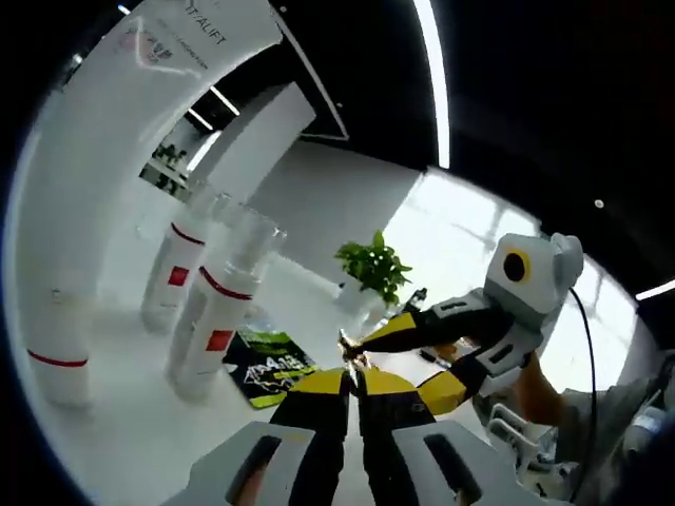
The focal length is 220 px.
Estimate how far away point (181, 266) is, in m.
0.128
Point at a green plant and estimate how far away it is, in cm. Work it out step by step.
Position in the image: (373, 264)
Opposite edges: (356, 243), (396, 293)
Apparent size = sqrt((396 - 356)^2 + (293 - 243)^2) = 64 px
Physical size ≈ 29.7 cm
Distance = focal length * physical size / apparent size = 220 * 29.7 / 64 = 102.1 cm
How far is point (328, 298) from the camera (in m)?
0.859
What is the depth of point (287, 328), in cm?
32.5
